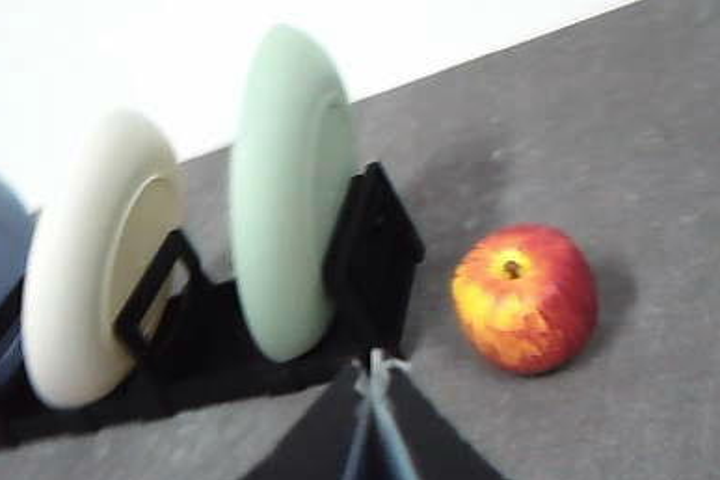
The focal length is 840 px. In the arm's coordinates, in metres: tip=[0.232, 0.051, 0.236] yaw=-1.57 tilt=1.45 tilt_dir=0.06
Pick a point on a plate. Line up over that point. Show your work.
Plate: at (294, 160)
Going straight down, the gripper lands: below the image
Error right in the image ≈ -0.074 m
Error up in the image ≈ 0.275 m
Image right, in the arm's axes = (cos(yaw), sin(yaw)) = (cos(-1.57), sin(-1.57)) = (0.001, -1.000)
Image up, in the arm's axes = (-sin(yaw), cos(yaw)) = (1.000, 0.001)
Move = error right · image right + error up · image up = -0.074 · (0.001, -1.000) + 0.275 · (1.000, 0.001) = (0.275, 0.074) m
Target = tip + move = (0.232, 0.051) + (0.275, 0.074) = (0.507, 0.125) m
Length of the move = √(0.275² + 0.074²) = 0.285 m
Lined up before moving (within 0.02 m)? 0.285 ≥ 0.02, so no
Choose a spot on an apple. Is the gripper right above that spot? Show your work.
Apple: at (525, 294)
Going straight down, the gripper lands: below the image
Error right in the image ≈ 0.011 m
Error up in the image ≈ 0.230 m
Image right, in the arm's axes = (cos(yaw), sin(yaw)) = (cos(-1.57), sin(-1.57)) = (0.001, -1.000)
Image up, in the arm's axes = (-sin(yaw), cos(yaw)) = (1.000, 0.001)
Move = error right · image right + error up · image up = 0.011 · (0.001, -1.000) + 0.230 · (1.000, 0.001) = (0.230, -0.011) m
Target = tip + move = (0.232, 0.051) + (0.230, -0.011) = (0.462, 0.040) m
Length of the move = √(0.230² + (-0.011)²) = 0.230 m
Lined up (within 0.02 m)? 0.230 ≥ 0.02, so no
